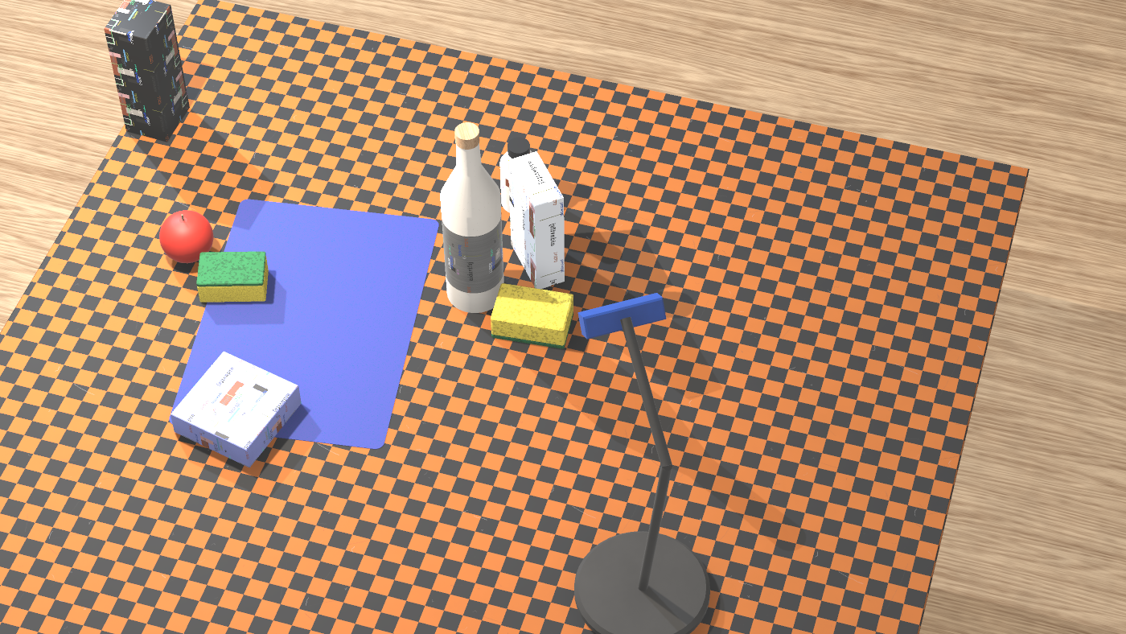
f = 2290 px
How far off is the box at (x=236, y=409) from whoever took this picture? Reply in plain English. The box at (x=236, y=409) sits about 285 cm away.
How far off is the sponge at (x=232, y=277) from whoever took this picture? Reply in plain English. The sponge at (x=232, y=277) sits about 299 cm away.
How far off is the spot at pixel (x=515, y=249) from whoever took this picture? Reply in plain English. The spot at pixel (x=515, y=249) sits about 306 cm away.
